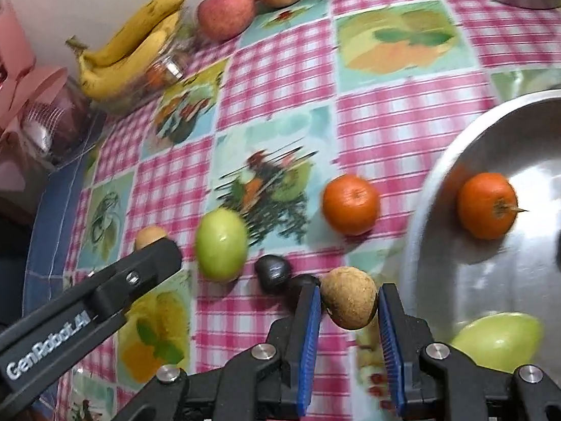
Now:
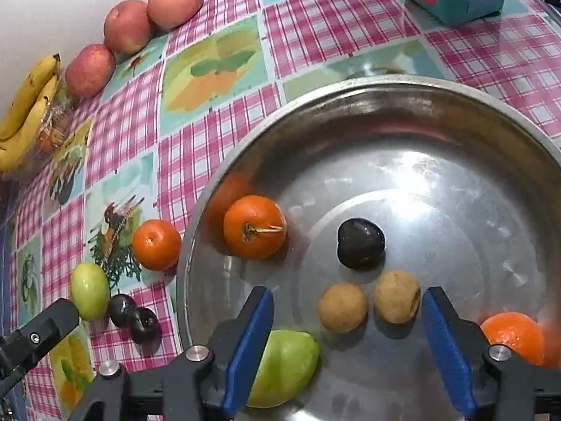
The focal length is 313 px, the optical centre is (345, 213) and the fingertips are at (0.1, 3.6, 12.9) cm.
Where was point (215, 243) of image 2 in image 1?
[444, 213]
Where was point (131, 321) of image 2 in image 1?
[291, 289]
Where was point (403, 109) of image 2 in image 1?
out of view
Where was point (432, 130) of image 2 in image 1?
out of view
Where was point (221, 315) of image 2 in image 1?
[437, 291]
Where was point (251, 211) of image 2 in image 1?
[497, 187]
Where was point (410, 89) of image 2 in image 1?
out of view
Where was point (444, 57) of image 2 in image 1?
out of view
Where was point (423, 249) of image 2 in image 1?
out of view
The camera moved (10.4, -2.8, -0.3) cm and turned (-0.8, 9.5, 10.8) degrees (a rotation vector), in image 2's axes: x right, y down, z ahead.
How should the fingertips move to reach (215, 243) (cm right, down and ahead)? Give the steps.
Match in image 1: (444, 213)
Lens distortion: too large to triangulate
Depth by eye ≈ 17.4 cm
Right of the camera ≈ -7.8 cm
Down from the camera ≈ 1.8 cm
Offset = (right, down, depth) - fingertips = (-7.8, 1.8, 17.4) - (0.1, 3.6, 12.9) = (-7.9, -1.8, 4.5) cm
If I closed now, would that point be between the fingertips? no
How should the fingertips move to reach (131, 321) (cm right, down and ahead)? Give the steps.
Match in image 1: (291, 289)
Lens distortion: too large to triangulate
Depth by eye ≈ 17.2 cm
Right of the camera ≈ -15.0 cm
Down from the camera ≈ 7.6 cm
Offset = (right, down, depth) - fingertips = (-15.0, 7.6, 17.2) - (0.1, 3.6, 12.9) = (-15.1, 4.0, 4.3) cm
If I closed now, would that point be between the fingertips? no
